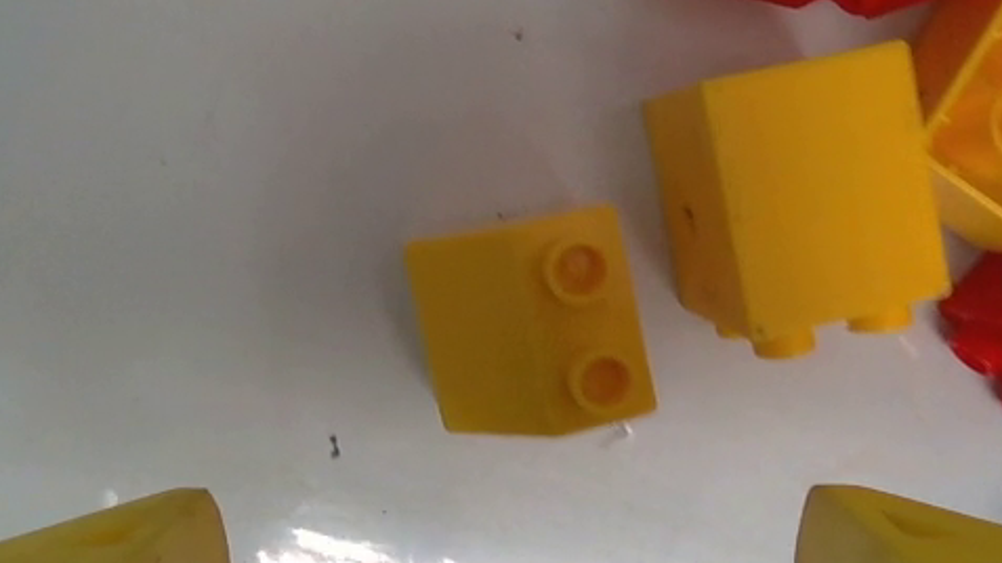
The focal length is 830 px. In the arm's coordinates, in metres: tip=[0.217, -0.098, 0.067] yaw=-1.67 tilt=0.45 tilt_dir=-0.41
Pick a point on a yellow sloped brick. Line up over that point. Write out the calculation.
Yellow sloped brick: at (528, 320)
Spot straight below the gripper: (478, 445)
Error right in the picture ≈ 0.006 m
Error up in the picture ≈ 0.021 m
Picture right, in the arm's axes = (cos(yaw), sin(yaw)) = (cos(-1.67), sin(-1.67)) = (-0.099, -0.995)
Picture up, in the arm's axes = (-sin(yaw), cos(yaw)) = (0.995, -0.099)
Move = error right × picture right + error up × picture up = 0.006 × (-0.099, -0.995) + 0.021 × (0.995, -0.099) = (0.020, -0.008) m
Goal = tip + move = (0.217, -0.098) + (0.020, -0.008) = (0.237, -0.106) m
Length of the move = √(0.020² + (-0.008)²) = 0.022 m
Lined up to begin with (within 0.02 m)? 0.022 ≥ 0.02, so no
